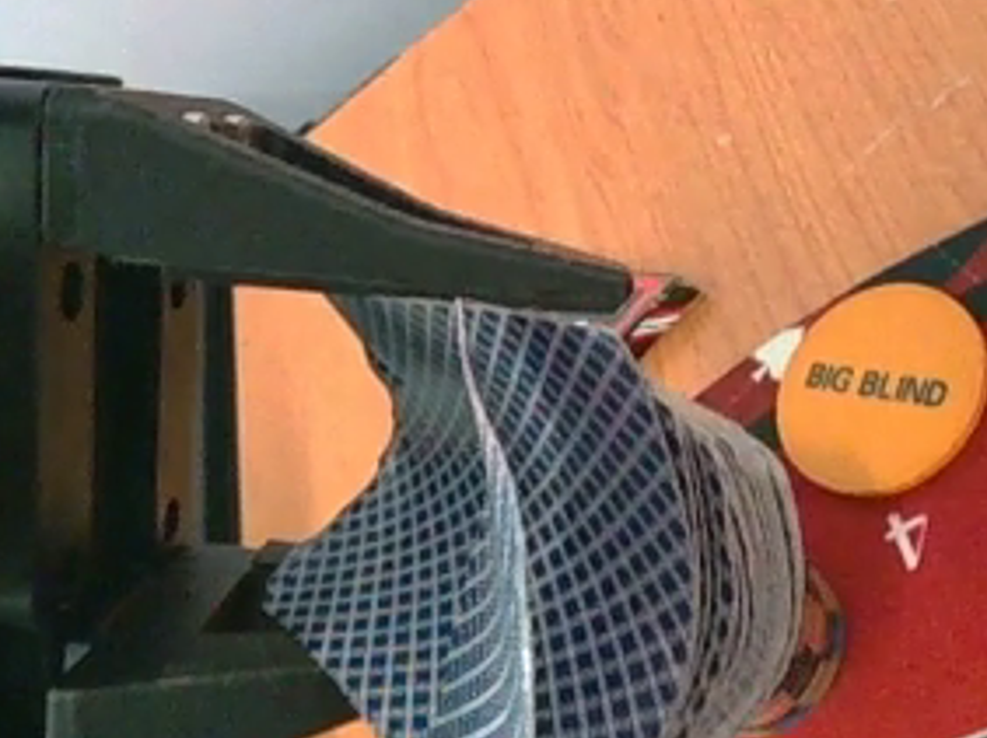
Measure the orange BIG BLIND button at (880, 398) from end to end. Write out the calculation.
Real span ≈ 4.8 cm
Endpoints: (834, 491), (934, 291)
Span in the image = √((934 - 834)² + (491 - 291)²) = 224 px
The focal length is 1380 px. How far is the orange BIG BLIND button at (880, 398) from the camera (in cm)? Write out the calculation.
Depth = focal length × real span / span in the image = 1380 × 4.8 / 224 = 29.6 cm
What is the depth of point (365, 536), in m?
0.197
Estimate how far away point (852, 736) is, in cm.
26.9
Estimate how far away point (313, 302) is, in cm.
46.7
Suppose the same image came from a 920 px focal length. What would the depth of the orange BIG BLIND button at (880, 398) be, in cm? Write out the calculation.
Depth = focal length × real span / span in the image = 920 × 4.8 / 224 = 19.7 cm
